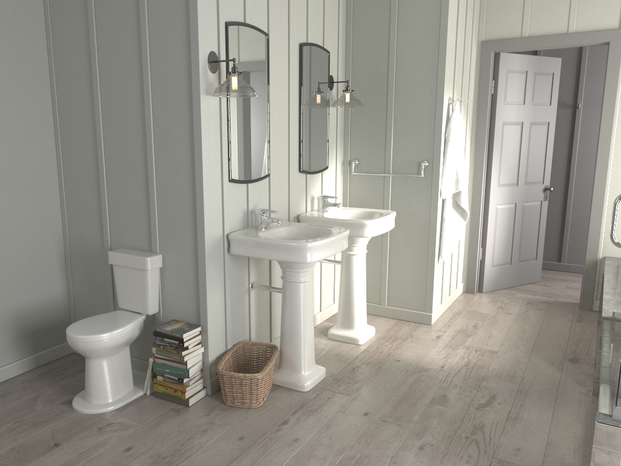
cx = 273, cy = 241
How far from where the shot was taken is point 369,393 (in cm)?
303

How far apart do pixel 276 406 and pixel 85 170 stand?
5.91 ft

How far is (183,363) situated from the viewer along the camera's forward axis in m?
2.86

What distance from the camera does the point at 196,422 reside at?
274cm

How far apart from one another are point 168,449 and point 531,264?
160 inches

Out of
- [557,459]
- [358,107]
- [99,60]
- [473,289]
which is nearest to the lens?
[557,459]

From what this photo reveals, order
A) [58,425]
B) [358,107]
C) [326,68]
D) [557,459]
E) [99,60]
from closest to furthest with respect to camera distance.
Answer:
1. [557,459]
2. [58,425]
3. [99,60]
4. [326,68]
5. [358,107]

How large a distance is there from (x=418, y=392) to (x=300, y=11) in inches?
97.0

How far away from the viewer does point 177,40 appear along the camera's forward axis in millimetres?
2727

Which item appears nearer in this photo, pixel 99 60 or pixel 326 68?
pixel 99 60

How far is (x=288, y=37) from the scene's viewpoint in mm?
3368

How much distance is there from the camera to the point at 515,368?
335 centimetres

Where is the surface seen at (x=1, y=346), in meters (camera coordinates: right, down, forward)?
(-1.61, 0.63, 3.19)

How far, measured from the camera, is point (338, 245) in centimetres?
298

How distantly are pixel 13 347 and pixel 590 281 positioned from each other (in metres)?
4.33

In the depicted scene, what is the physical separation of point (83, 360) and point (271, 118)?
1.98m

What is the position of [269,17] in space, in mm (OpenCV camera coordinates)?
(-19, -1312, 3148)

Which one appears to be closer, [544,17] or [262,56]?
[262,56]

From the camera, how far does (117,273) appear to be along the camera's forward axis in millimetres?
3100

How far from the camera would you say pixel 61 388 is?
123 inches

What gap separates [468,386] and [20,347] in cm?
270

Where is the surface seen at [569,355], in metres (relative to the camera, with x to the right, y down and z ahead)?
(1.95, 0.75, 3.54)

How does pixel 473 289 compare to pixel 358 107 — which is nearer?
pixel 358 107
